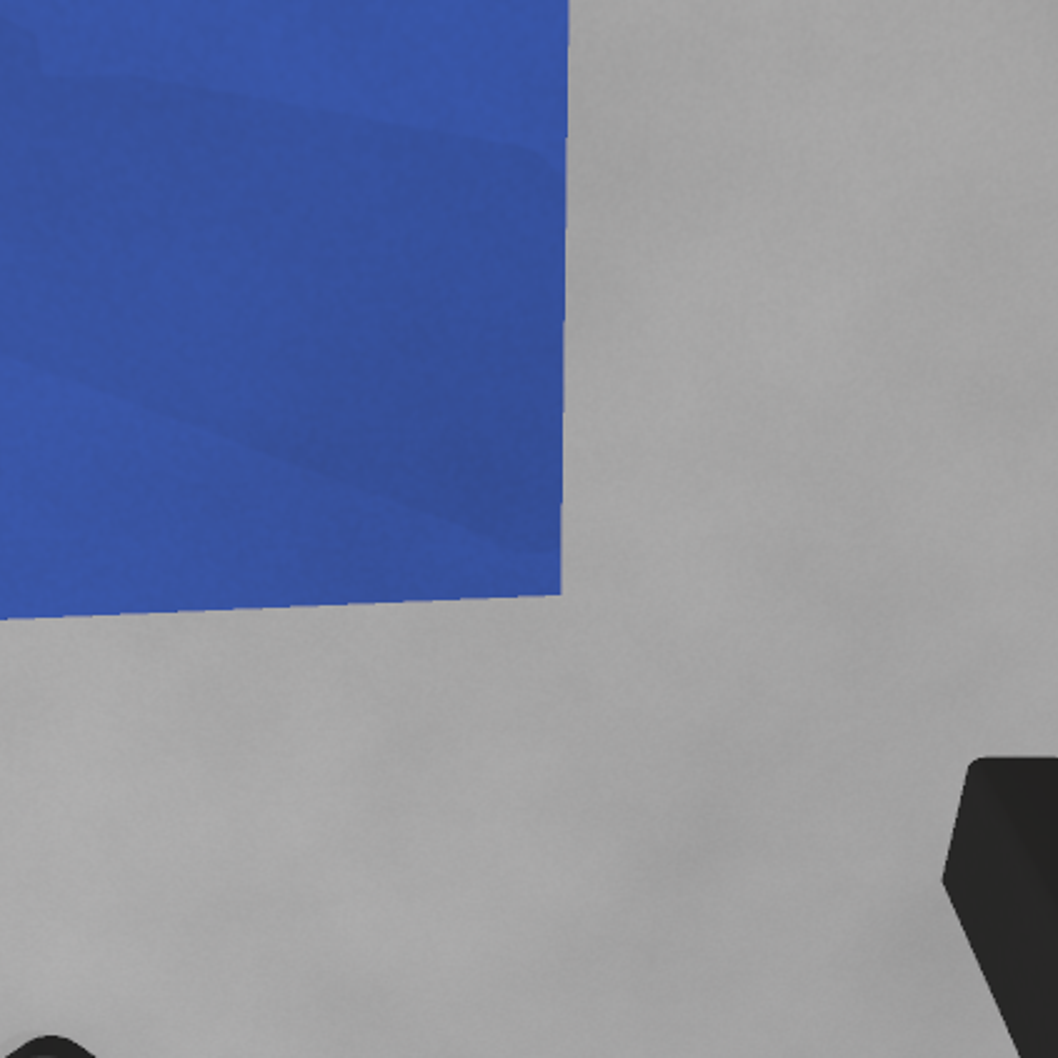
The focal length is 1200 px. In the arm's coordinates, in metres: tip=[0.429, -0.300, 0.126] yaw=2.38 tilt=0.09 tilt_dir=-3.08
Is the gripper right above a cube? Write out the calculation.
Cube: at (181, 231)
Going straight down, the gripper lands at: (373, 441)
Error right in the image ≈ -0.011 m
Error up in the image ≈ 0.039 m
Image right, in the arm's axes = (cos(yaw), sin(yaw)) = (cos(2.38), sin(2.38)) = (-0.724, 0.690)
Image up, in the arm's axes = (-sin(yaw), cos(yaw)) = (-0.690, -0.724)
Move = error right · image right + error up · image up = -0.011 · (-0.724, 0.690) + 0.039 · (-0.690, -0.724) = (-0.019, -0.036) m
Goal = tip + move = (0.429, -0.300) + (-0.019, -0.036) = (0.410, -0.336) m
Distance to move = √((-0.019)² + (-0.036)²) = 0.041 m
Lined up (within 0.02 m)? 0.041 ≥ 0.02, so no
